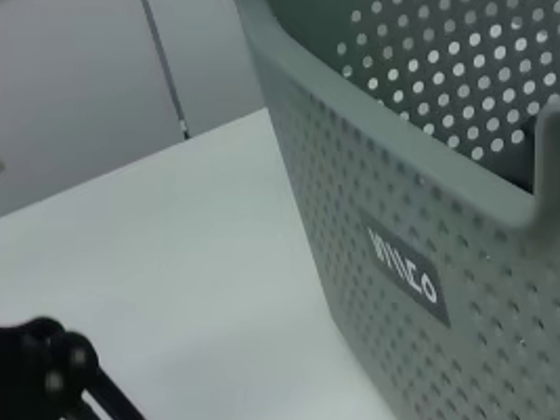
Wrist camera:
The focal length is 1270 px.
How far away from the viewer does the point at (380, 368) sit? I need it in centimeters.
Answer:
Approximately 47.0 cm.
distance camera the point at (210, 320)
I need it in centimeters.
Answer:
Approximately 58.2 cm.
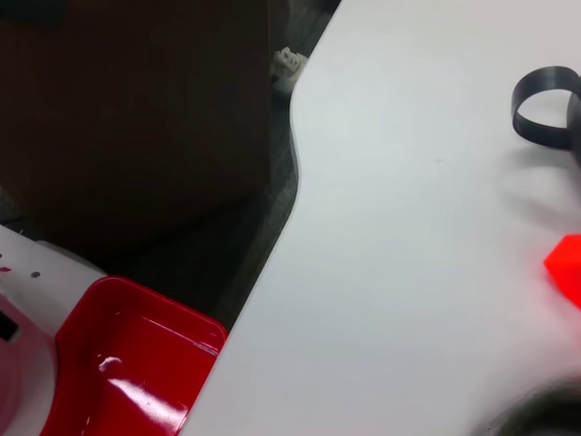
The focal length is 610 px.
How far away from the viewer does the point at (564, 13) sit? I need it in centimeters.
Answer:
Approximately 28.0 cm.
distance camera the point at (329, 359)
I need it in centimeters.
Answer:
Approximately 20.8 cm.
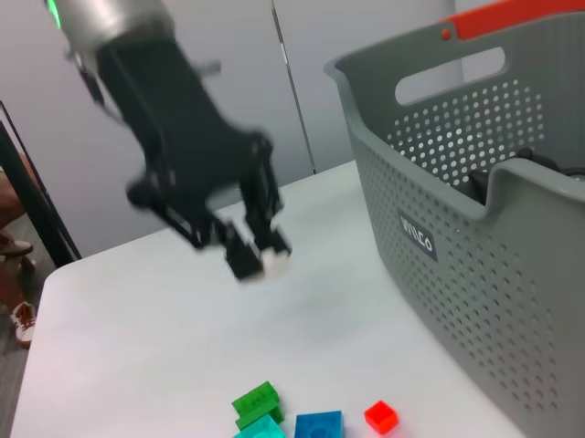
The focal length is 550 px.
How far away from the viewer does the point at (90, 178) sit? I need it in centimeters.
Answer:
Approximately 81.7 cm.
distance camera the point at (344, 140)
I need it in centimeters.
Answer:
Approximately 84.8 cm.
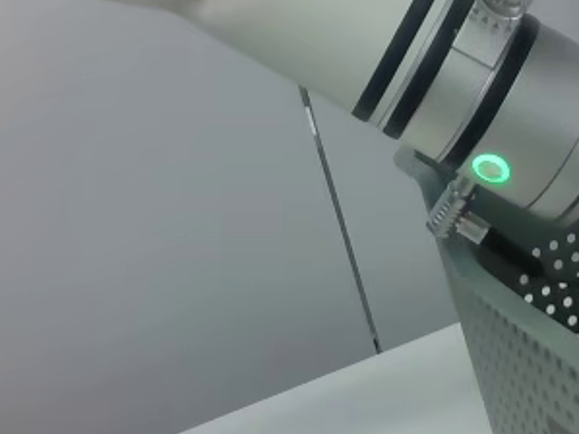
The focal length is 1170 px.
How far away from the viewer does the point at (39, 196) sit? I need it in centimeters.
Answer:
Approximately 84.4 cm.
distance camera the point at (392, 105)
I need it in centimeters.
Answer:
Approximately 41.1 cm.
